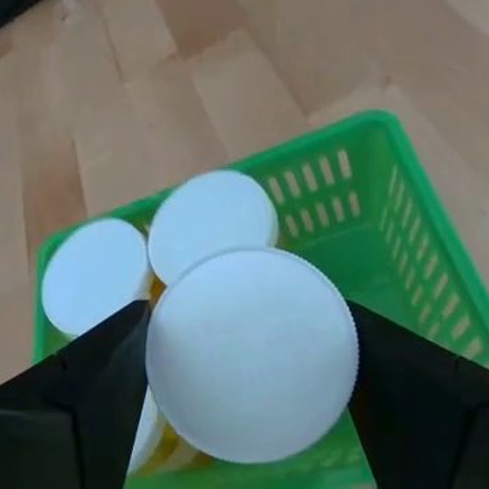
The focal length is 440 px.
Edge to edge, the white cap @ (254, 338) spans 4 centimeters.
The scene depth at the white cap @ (254, 338) is 9 centimeters.
From the viewpoint of this photo, the small bright green plastic basket is 19 centimeters away.
